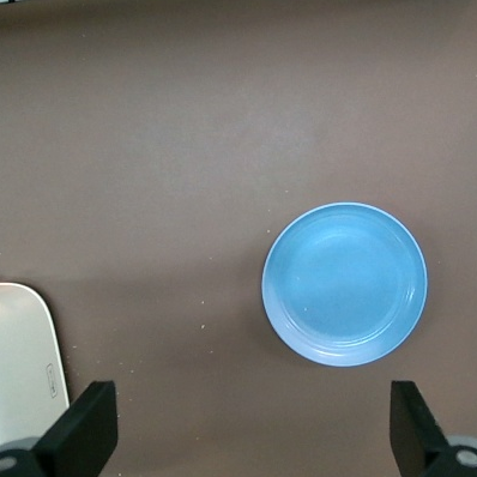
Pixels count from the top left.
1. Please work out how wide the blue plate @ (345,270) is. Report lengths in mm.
That'd be about 197 mm.
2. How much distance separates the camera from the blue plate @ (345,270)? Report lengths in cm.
Around 56.9 cm.
